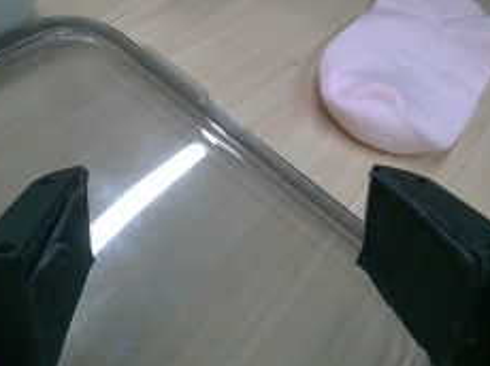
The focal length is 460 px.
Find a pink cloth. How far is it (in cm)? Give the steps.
Pixel: (414, 60)
Edges: (365, 15), (475, 106)
Span in the image = √((475 - 365)² + (106 - 15)²) = 143 px
Real span ≈ 7.8 cm
Depth = focal length · real span / span in the image = 460 · 7.8 / 143 = 25.1 cm
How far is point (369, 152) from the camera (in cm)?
21.0
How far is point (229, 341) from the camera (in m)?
0.144
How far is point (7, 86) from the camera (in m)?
0.182
